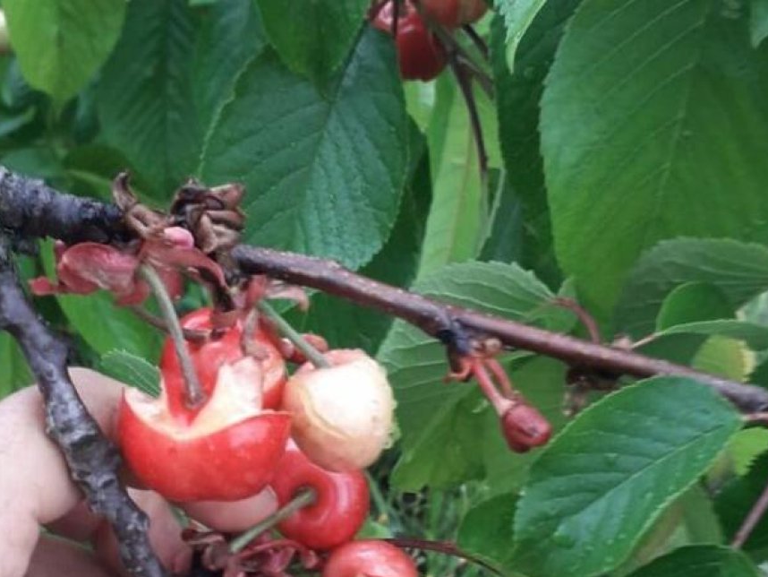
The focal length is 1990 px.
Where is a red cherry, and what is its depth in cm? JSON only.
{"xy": [205, 439], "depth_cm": 26.9}
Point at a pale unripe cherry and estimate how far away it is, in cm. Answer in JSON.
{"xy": [340, 410], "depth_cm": 27.8}
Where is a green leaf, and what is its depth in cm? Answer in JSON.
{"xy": [618, 476], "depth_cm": 28.8}
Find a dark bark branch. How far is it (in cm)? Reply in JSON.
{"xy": [485, 322], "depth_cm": 29.5}
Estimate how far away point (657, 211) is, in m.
0.340
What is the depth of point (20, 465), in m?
0.290
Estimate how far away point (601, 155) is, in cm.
33.5
